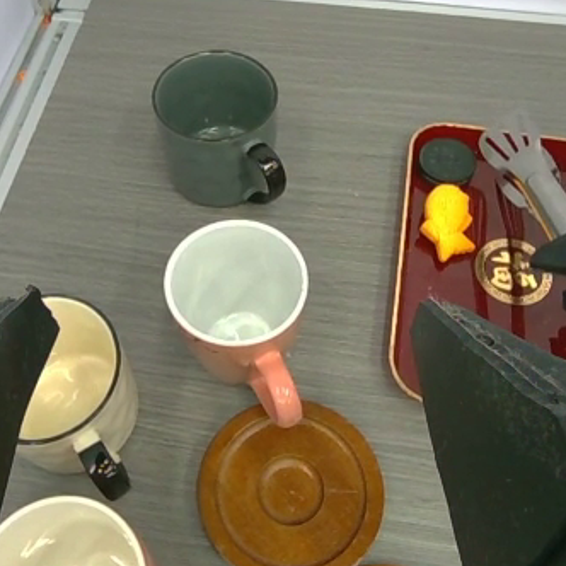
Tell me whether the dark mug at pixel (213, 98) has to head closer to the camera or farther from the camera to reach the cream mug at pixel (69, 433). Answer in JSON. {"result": "closer"}
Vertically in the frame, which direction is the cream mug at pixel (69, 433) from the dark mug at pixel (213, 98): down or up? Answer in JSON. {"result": "down"}
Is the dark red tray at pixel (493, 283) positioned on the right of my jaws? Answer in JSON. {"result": true}
